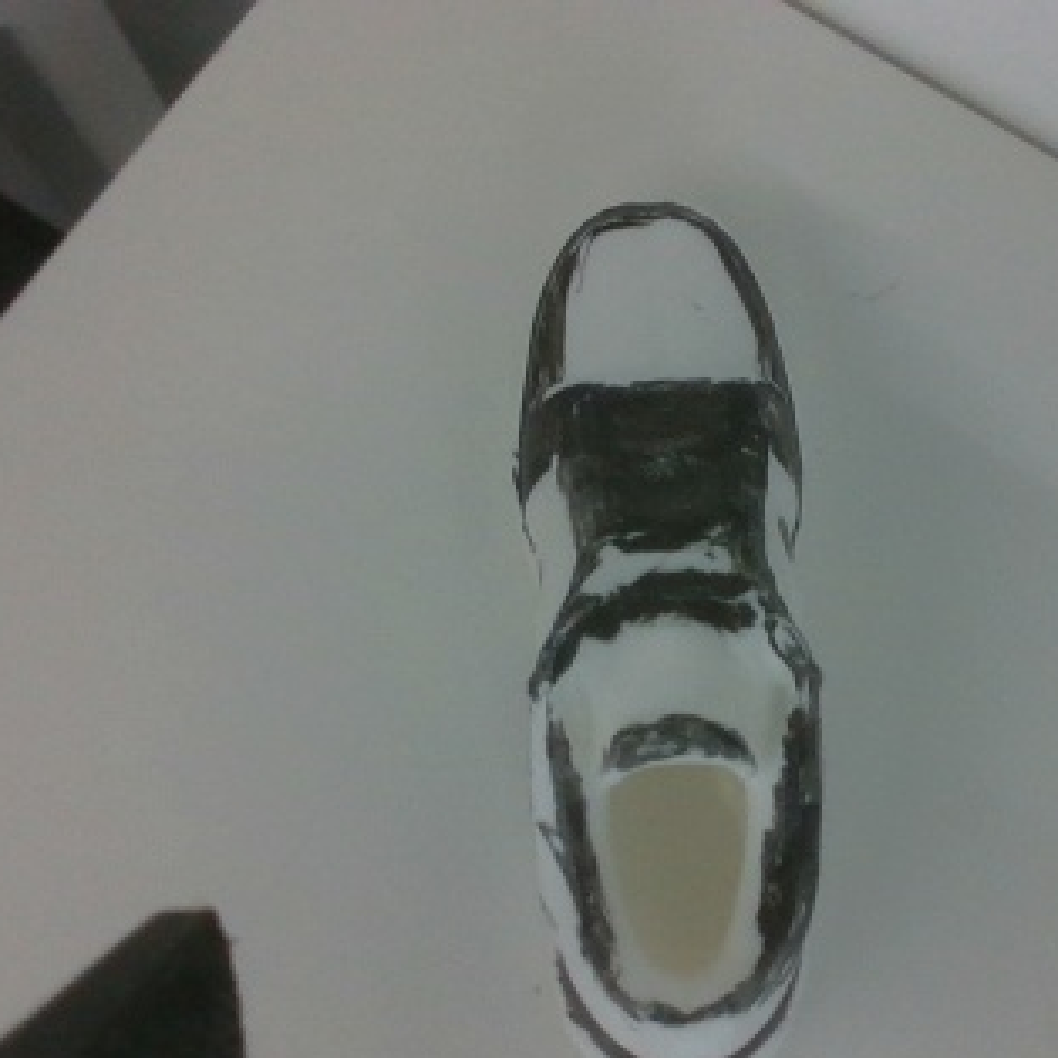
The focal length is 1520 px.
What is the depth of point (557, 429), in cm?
27.3
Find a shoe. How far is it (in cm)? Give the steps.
Position in the image: (675, 685)
Opposite edges: (539, 653), (801, 640)
Size in the image = sqrt((801 - 539)**2 + (653 - 640)**2) = 262 px
True size ~ 4.2 cm
Distance = focal length * true size / size in the image = 1520 * 4.2 / 262 = 24.4 cm
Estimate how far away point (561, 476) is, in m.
0.266
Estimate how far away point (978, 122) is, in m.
0.353
